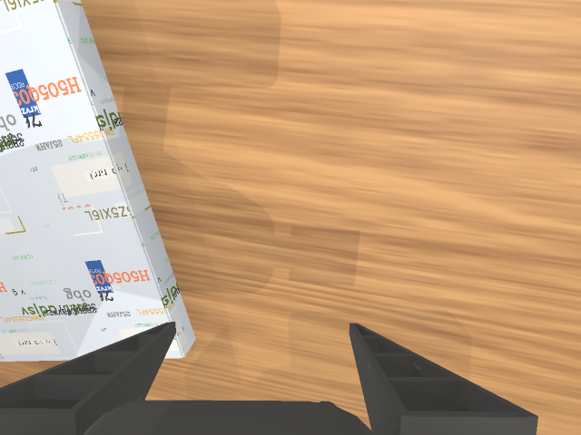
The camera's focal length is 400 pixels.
hey which is further back, the book seen at column 72, row 199 or point column 446, row 6
A. point column 446, row 6
B. the book seen at column 72, row 199
Answer: B
Tell me the distance from the camera to point column 199, row 21.
A. 2.2 inches
B. 7.0 inches
C. 3.9 inches
D. 12.5 inches
Answer: B
I'd like to know the distance between point column 151, row 207 and the book seen at column 72, row 199.
A. 1.5 inches
B. 2.5 inches
C. 3.9 inches
Answer: A
